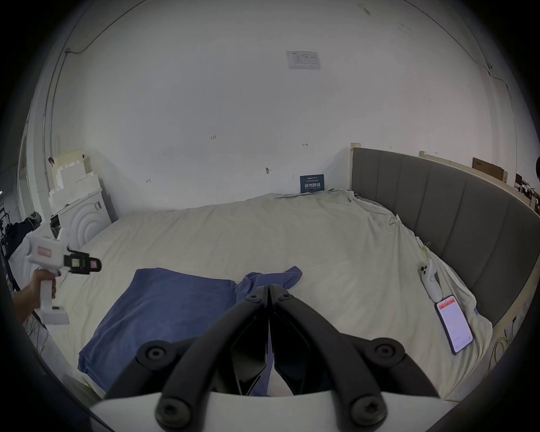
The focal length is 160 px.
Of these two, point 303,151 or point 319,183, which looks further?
point 319,183

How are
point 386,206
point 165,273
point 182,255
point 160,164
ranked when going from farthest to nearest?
point 160,164 → point 386,206 → point 182,255 → point 165,273

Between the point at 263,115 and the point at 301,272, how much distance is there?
3.158 feet

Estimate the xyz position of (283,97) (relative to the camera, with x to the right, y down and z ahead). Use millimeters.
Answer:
(86, -774, 870)

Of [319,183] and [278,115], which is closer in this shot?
[278,115]

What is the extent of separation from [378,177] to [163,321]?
1012mm

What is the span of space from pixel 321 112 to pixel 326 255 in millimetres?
948

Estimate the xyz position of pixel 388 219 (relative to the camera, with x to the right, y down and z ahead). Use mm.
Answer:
(499, 13, 560)

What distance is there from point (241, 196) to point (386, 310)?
41.73 inches

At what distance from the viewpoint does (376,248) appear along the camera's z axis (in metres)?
0.45

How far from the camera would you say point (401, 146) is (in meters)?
0.98

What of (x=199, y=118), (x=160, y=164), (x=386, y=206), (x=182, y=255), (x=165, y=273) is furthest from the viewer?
(x=160, y=164)

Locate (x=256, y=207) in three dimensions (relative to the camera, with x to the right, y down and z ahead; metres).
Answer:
(-0.075, -0.052, 0.928)

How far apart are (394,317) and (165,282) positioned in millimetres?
640

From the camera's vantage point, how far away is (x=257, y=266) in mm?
479

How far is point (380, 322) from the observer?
0.817ft

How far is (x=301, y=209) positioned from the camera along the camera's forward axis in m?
0.81

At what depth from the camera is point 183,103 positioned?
2.771ft

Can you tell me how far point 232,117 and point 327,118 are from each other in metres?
0.64

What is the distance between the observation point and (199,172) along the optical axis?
1.06m

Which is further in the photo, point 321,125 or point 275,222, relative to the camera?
point 321,125

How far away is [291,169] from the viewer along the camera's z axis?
1.08m

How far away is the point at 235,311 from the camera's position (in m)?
0.07
